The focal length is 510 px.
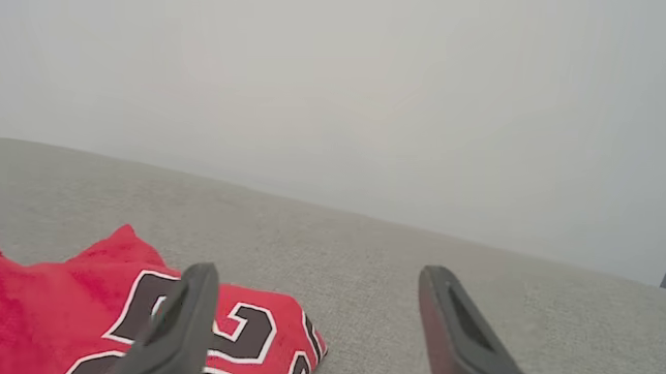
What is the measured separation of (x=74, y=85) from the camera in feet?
2.417

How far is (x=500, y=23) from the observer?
554 millimetres

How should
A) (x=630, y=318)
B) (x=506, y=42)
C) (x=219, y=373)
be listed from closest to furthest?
(x=219, y=373) < (x=630, y=318) < (x=506, y=42)

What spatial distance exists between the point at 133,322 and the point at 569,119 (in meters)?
0.504

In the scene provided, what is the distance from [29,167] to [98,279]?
30.9cm

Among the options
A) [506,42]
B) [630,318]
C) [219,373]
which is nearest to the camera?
[219,373]

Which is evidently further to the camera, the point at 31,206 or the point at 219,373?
the point at 31,206

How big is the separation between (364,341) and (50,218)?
0.280 metres

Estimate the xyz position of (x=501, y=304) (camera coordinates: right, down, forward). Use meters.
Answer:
(0.116, 0.081, 0.355)

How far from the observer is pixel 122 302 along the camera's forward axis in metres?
0.256

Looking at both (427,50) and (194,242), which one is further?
(427,50)

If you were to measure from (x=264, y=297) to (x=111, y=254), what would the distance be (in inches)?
4.34

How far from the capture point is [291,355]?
0.813 ft

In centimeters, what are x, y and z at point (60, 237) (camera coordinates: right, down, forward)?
(-20.9, 3.9, 38.0)

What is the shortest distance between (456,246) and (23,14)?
683 millimetres

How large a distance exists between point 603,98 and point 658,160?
0.092 meters

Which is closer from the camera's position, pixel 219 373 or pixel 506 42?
pixel 219 373

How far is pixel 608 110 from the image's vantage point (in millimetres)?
556

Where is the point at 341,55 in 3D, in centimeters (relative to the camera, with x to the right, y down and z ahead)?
(1.1, -15.9, 61.7)

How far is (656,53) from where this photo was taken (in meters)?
0.520

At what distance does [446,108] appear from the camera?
608mm

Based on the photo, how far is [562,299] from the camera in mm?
367

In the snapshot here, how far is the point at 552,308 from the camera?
356 mm
